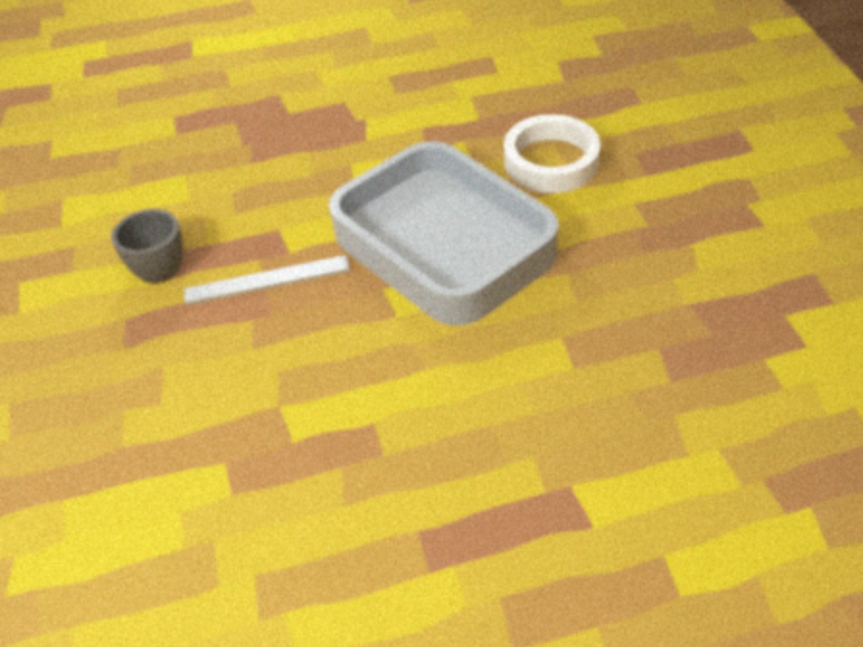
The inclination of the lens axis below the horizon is 48 deg.
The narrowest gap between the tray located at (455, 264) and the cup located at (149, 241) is 13.5 cm.
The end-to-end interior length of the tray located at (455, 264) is 17.6 cm.
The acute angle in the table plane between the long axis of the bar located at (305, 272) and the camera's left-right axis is 13 deg.
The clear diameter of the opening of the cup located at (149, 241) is 5.0 cm.
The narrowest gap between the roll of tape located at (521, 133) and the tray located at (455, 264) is 3.6 cm.
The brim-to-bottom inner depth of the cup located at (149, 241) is 4.0 cm.
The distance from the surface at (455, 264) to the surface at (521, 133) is 18.9 cm.
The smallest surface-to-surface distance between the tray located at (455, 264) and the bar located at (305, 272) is 0.7 cm.
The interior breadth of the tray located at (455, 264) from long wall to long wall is 12.9 cm.
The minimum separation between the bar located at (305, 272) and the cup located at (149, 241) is 2.1 cm.
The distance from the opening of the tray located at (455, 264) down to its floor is 2.9 cm.
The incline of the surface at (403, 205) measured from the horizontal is 0 deg.
